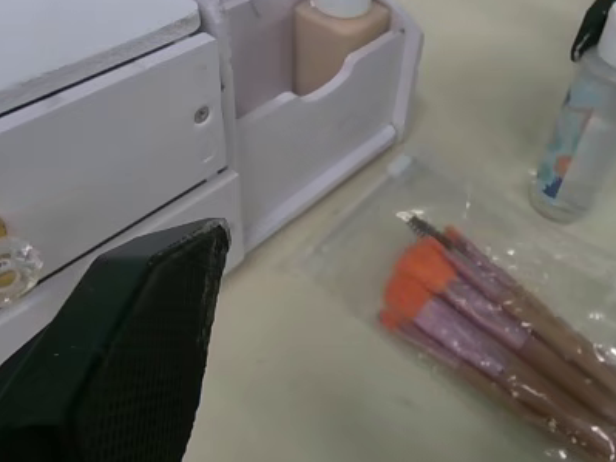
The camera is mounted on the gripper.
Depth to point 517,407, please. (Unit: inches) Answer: Somewhere near 8.6 in.
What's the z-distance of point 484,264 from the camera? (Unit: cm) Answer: Looks like 26.0 cm.
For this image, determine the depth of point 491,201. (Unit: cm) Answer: I'd say 28.9 cm.
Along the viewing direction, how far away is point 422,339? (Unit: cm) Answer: Its depth is about 23.8 cm.
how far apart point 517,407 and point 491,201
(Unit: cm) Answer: Looks like 10.7 cm.
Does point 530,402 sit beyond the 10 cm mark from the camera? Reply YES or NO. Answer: YES
